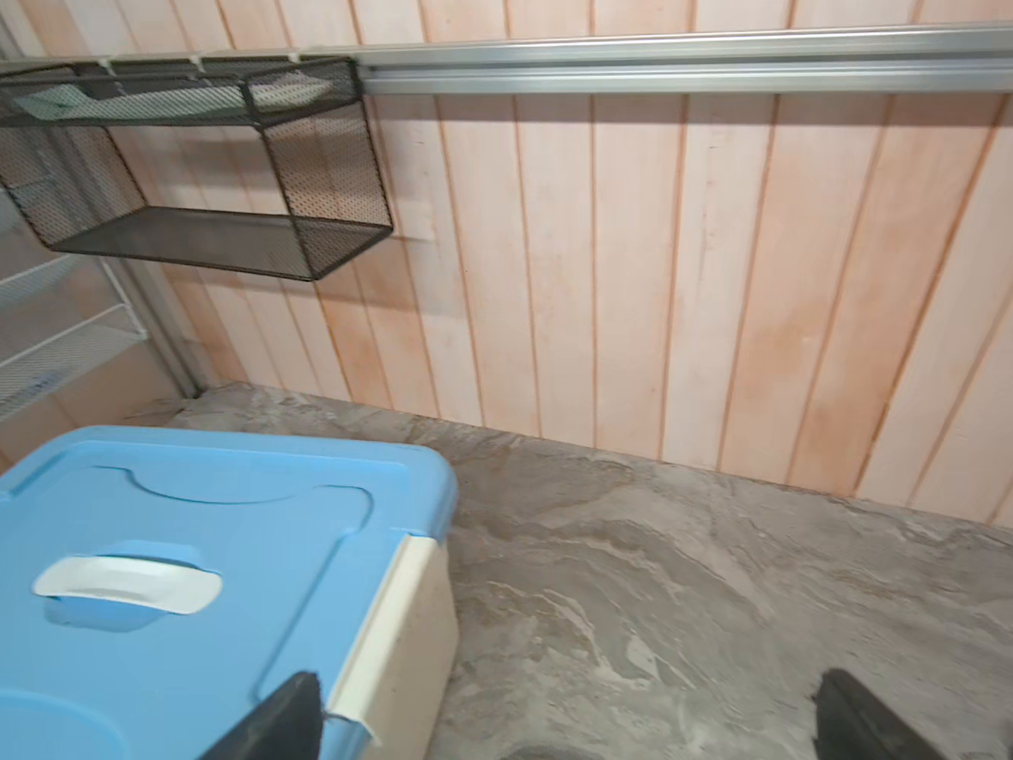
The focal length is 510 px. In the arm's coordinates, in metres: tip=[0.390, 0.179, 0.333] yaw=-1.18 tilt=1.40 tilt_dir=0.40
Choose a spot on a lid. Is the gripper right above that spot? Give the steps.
Lid: pixel (47, 704)
Going straight down, the gripper lands: below the image
Error right in the image ≈ -0.256 m
Error up in the image ≈ 0.072 m
Image right, in the arm's axes = (cos(yaw), sin(yaw)) = (cos(-1.18), sin(-1.18)) = (0.381, -0.925)
Image up, in the arm's axes = (-sin(yaw), cos(yaw)) = (0.925, 0.381)
Move = error right * image right + error up * image up = -0.256 * (0.381, -0.925) + 0.072 * (0.925, 0.381) = (-0.031, 0.264) m
Goal = tip + move = (0.390, 0.179) + (-0.031, 0.264) = (0.359, 0.443) m
Distance to move = sqrt((-0.031)^2 + 0.264^2) = 0.266 m
Lined up (within 0.02 m)? 0.266 >= 0.02, so no
